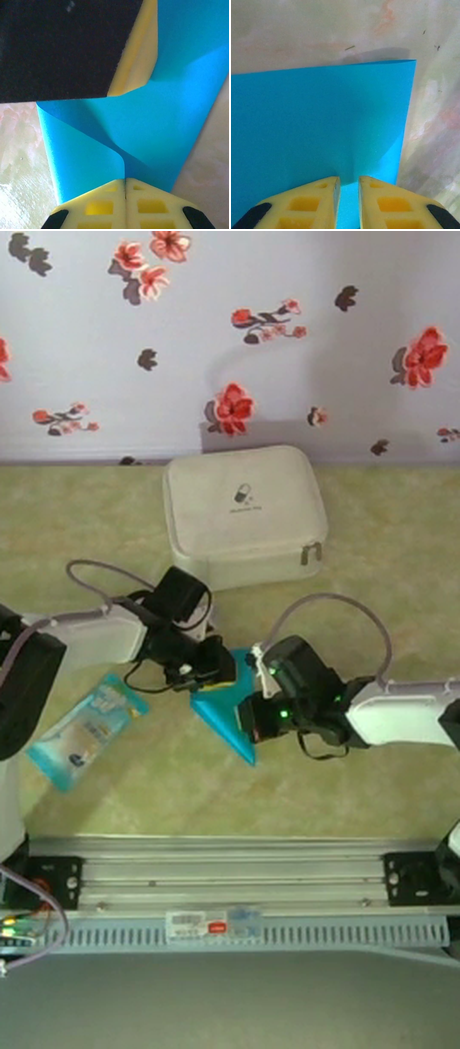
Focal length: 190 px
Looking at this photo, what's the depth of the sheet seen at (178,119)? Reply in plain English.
The camera is 8.8 cm from the sheet seen at (178,119).

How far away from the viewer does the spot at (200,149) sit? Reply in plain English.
Maybe 8.3 cm.

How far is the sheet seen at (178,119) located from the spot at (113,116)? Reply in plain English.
They're about 3.6 cm apart.

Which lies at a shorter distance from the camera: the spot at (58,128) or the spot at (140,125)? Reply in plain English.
The spot at (140,125).

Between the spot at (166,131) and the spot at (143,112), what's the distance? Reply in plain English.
Close to 1.6 cm.

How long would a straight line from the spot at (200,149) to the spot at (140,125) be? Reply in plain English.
They're about 3.1 cm apart.

